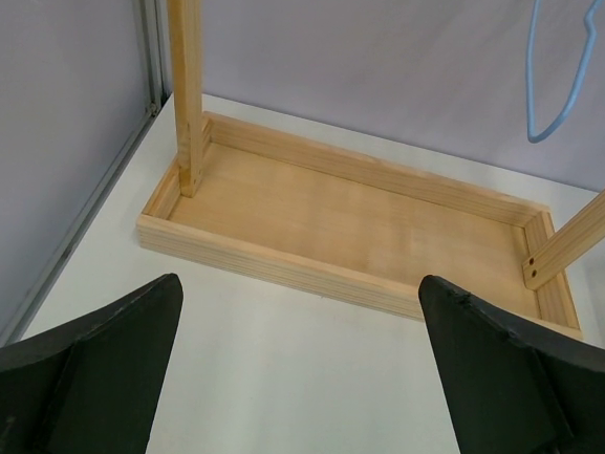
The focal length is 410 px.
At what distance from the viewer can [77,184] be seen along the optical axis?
1.812ft

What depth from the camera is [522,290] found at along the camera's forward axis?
58.6 cm

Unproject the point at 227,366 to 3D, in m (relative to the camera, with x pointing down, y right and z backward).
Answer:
(0.154, -0.083, -0.449)

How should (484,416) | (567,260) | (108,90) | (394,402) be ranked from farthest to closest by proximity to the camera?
1. (108,90)
2. (567,260)
3. (394,402)
4. (484,416)

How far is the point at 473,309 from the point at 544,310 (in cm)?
54.5

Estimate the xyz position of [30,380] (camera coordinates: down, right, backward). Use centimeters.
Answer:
(2.6, -4.7, -7.0)

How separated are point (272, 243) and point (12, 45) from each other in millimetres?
346

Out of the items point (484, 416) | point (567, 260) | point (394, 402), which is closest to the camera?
point (484, 416)

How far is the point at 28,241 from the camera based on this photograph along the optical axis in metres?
0.479

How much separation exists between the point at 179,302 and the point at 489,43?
629 mm

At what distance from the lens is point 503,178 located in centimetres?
74.9

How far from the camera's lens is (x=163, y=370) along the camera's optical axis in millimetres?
133

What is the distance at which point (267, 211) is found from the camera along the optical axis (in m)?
0.592

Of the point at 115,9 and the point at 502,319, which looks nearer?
the point at 502,319

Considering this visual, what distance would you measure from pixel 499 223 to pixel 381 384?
35.7 cm

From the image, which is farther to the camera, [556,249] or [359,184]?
[359,184]

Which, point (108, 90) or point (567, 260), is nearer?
point (567, 260)

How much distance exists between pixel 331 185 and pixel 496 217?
0.276 m

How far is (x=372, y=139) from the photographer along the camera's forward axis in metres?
0.749

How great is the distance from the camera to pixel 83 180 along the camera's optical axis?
1.862ft

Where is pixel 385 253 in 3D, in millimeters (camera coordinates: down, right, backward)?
(38, 119, -583)

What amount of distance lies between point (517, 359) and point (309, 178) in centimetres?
57.5

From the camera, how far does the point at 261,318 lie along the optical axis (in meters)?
0.492
